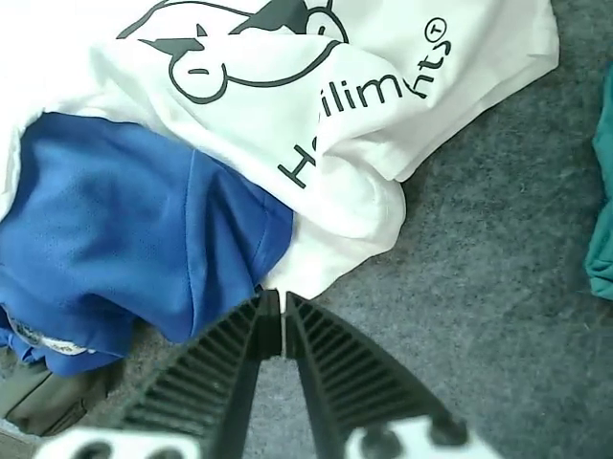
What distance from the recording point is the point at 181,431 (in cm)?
7.9

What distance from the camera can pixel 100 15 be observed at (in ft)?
0.761

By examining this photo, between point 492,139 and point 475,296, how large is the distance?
0.283 feet

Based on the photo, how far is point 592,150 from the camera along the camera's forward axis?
22.4cm

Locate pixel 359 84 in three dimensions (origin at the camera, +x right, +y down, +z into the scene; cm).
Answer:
(2.6, -7.0, 20.6)

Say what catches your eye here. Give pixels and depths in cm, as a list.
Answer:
- blue shirt (116,240): 19.6 cm
- white shirt (335,106): 20.2 cm

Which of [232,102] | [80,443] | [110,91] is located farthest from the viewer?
[232,102]

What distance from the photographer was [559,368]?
9.38 inches

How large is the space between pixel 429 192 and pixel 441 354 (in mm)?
92

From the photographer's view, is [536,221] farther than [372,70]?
Yes

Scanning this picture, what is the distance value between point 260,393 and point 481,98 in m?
0.208

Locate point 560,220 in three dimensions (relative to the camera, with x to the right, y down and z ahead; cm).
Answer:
(13.6, -0.6, 23.0)

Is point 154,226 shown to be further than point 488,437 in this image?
No

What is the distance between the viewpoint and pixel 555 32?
20.7 cm

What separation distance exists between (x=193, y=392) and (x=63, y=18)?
0.762 ft

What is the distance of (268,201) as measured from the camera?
221 mm

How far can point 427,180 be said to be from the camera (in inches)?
9.35

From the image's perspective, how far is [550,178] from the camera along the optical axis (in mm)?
229
